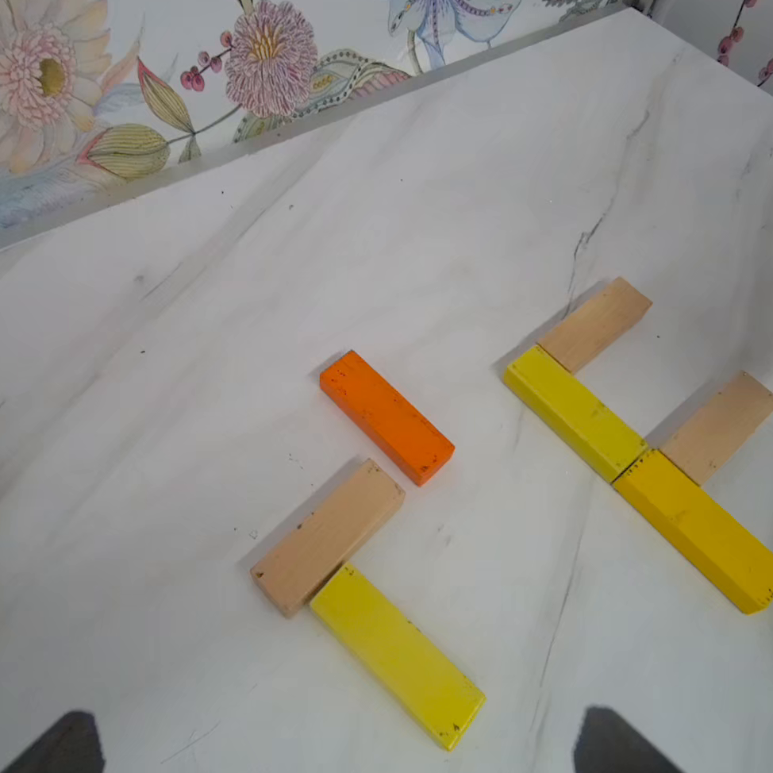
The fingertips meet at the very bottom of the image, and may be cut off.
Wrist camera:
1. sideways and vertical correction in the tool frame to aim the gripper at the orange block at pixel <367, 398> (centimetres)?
right: 1.5; down: 3.6
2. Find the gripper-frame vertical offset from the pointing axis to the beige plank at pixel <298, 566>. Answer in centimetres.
down: 9.0
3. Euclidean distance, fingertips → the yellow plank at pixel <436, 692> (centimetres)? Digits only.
17.0
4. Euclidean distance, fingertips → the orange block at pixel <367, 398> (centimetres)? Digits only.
23.9
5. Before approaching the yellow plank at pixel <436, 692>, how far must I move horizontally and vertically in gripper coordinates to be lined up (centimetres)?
right: 4.4; down: 12.2
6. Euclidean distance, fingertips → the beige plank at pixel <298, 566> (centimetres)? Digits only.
18.1
